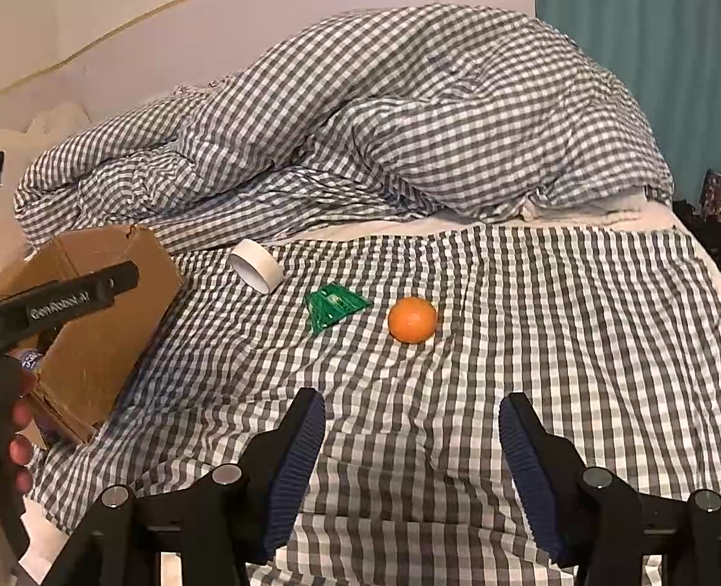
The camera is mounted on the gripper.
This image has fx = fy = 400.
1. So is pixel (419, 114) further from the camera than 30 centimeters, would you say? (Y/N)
Y
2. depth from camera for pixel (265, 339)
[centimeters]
50.5
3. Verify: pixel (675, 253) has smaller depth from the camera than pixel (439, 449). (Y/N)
N
